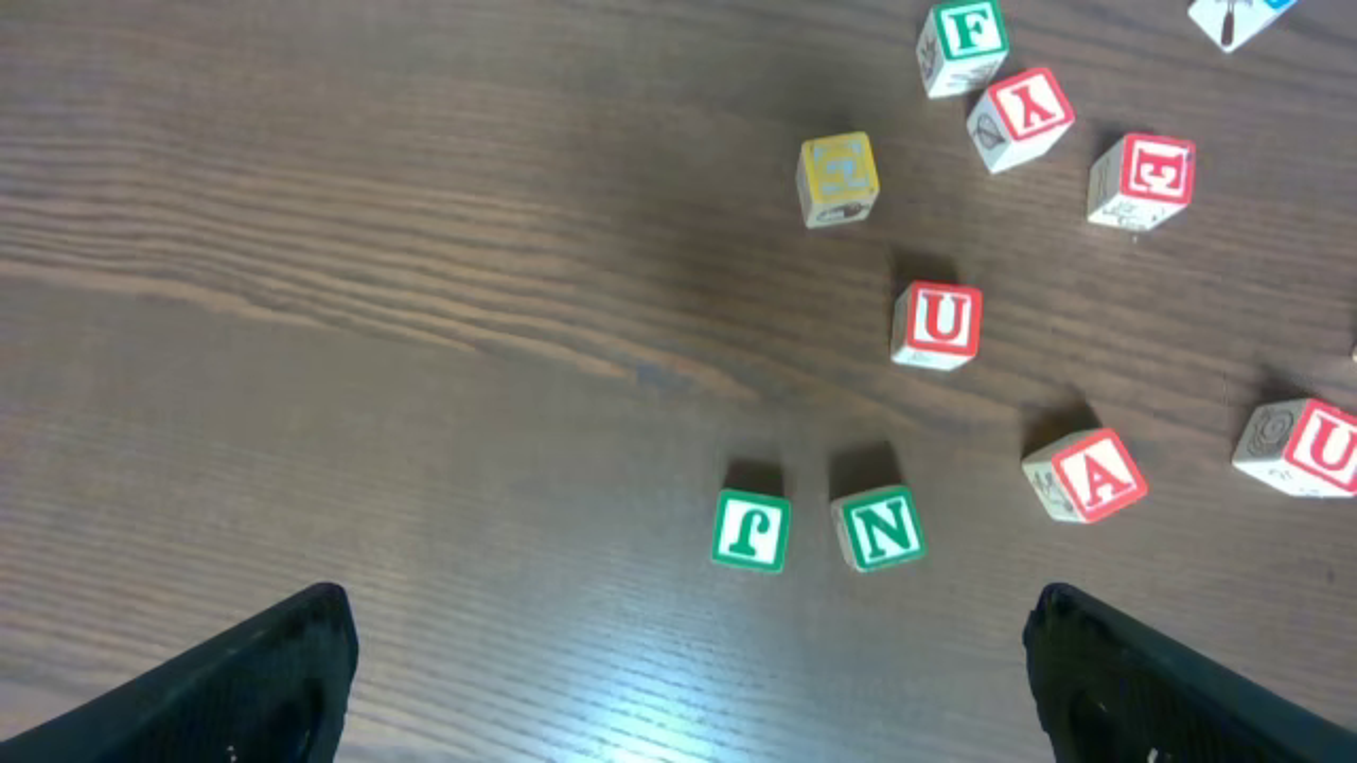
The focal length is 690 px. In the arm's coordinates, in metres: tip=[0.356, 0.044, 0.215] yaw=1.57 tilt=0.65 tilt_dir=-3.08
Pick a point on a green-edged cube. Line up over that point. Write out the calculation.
Green-edged cube: pixel (751, 533)
Going straight down, the gripper lands at: (704, 550)
Gap right in the image ≈ 0.020 m
Gap up in the image ≈ 0.009 m
Image right, in the arm's axes = (cos(yaw), sin(yaw)) = (cos(1.57), sin(1.57)) = (0.001, 1.000)
Image up, in the arm's axes = (-sin(yaw), cos(yaw)) = (-1.000, 0.001)
Move = gap right * image right + gap up * image up = 0.020 * (0.001, 1.000) + 0.009 * (-1.000, 0.001) = (-0.009, 0.020) m
New position = tip + move = (0.356, 0.044) + (-0.009, 0.020) = (0.347, 0.064) m
Length of the move = sqrt((-0.009)^2 + 0.020^2) = 0.022 m
Lined up to begin with (within 0.02 m)? 0.022 >= 0.02, so no
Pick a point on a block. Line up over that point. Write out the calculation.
Block: pixel (1298, 444)
Going straight down, the gripper lands at: (704, 550)
Gap right in the image ≈ 0.242 m
Gap up in the image ≈ 0.045 m
Image right, in the arm's axes = (cos(yaw), sin(yaw)) = (cos(1.57), sin(1.57)) = (0.001, 1.000)
Image up, in the arm's axes = (-sin(yaw), cos(yaw)) = (-1.000, 0.001)
Move = gap right * image right + gap up * image up = 0.242 * (0.001, 1.000) + 0.045 * (-1.000, 0.001) = (-0.045, 0.242) m
New position = tip + move = (0.356, 0.044) + (-0.045, 0.242) = (0.311, 0.286) m
Length of the move = sqrt((-0.045)^2 + 0.242^2) = 0.246 m
Lined up to begin with (within 0.02 m)? 0.246 >= 0.02, so no
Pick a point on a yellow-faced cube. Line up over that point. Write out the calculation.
Yellow-faced cube: pixel (836, 170)
Going straight down, the gripper lands at: (704, 550)
Gap right in the image ≈ 0.060 m
Gap up in the image ≈ 0.169 m
Image right, in the arm's axes = (cos(yaw), sin(yaw)) = (cos(1.57), sin(1.57)) = (0.001, 1.000)
Image up, in the arm's axes = (-sin(yaw), cos(yaw)) = (-1.000, 0.001)
Move = gap right * image right + gap up * image up = 0.060 * (0.001, 1.000) + 0.169 * (-1.000, 0.001) = (-0.169, 0.060) m
New position = tip + move = (0.356, 0.044) + (-0.169, 0.060) = (0.187, 0.104) m
Length of the move = sqrt((-0.169)^2 + 0.060^2) = 0.179 m
Lined up to begin with (within 0.02 m)? 0.179 >= 0.02, so no
